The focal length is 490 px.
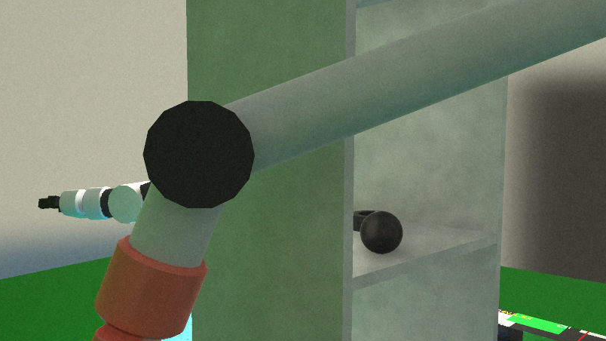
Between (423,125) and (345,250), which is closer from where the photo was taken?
(345,250)

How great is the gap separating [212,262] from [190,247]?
244mm

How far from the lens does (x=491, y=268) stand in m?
0.599

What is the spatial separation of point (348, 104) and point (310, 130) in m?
0.029

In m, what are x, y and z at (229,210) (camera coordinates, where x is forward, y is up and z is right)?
(0.515, -0.042, -0.077)

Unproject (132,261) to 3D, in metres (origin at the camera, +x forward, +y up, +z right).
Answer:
(0.297, -0.055, -0.103)

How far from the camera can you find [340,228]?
0.401 meters

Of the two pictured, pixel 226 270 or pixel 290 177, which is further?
pixel 226 270

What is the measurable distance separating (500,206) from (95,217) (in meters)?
0.863

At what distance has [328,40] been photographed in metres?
0.400

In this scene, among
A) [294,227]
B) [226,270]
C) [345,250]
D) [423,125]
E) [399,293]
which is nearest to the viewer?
[345,250]

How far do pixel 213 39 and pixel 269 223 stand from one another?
20.4 cm

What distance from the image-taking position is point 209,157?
0.947 ft

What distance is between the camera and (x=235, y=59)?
49.3 centimetres

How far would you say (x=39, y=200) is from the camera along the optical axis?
110.0 centimetres

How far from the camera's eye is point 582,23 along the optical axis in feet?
1.048

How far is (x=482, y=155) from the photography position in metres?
0.601
